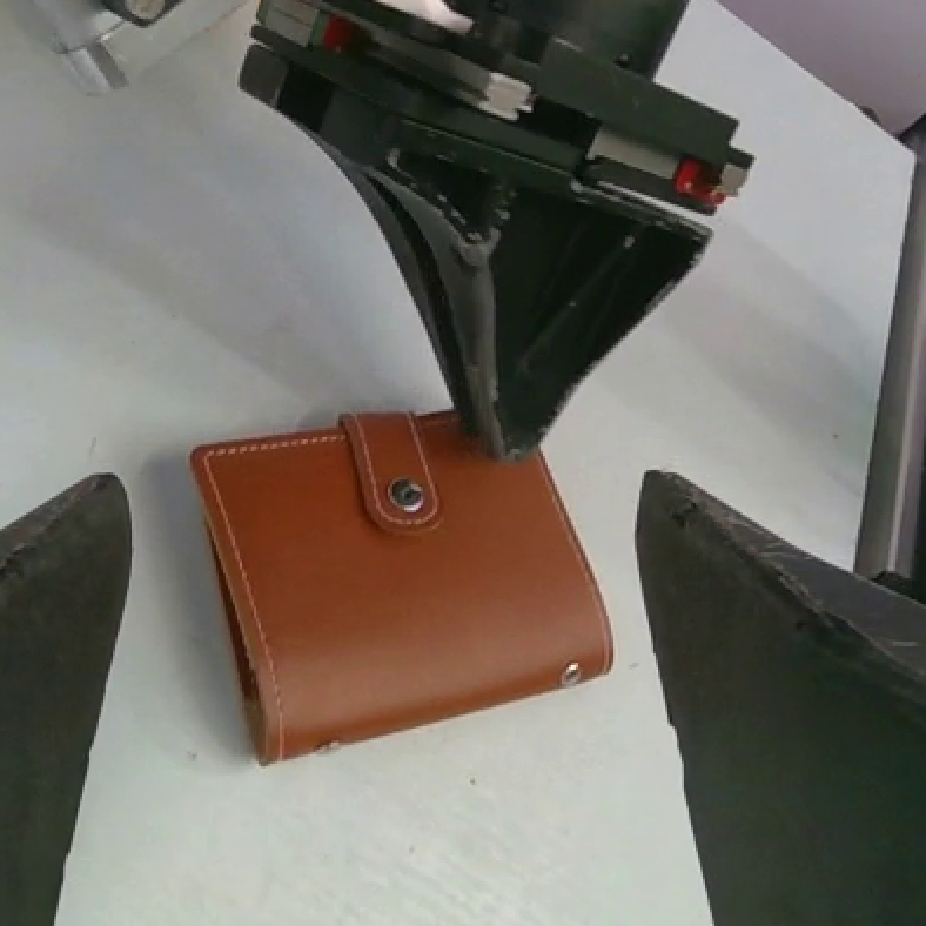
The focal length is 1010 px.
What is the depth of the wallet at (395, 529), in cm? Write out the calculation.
Actual size ≈ 8.1 cm
Endpoints: (370, 414), (438, 719)
Apparent size = √((438 - 370)² + (719 - 414)²) = 312 px
Depth = focal length × actual size / apparent size = 1010 × 8.1 / 312 = 26.2 cm
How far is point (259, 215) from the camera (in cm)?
32.6
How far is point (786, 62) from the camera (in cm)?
55.7
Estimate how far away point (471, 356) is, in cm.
24.7
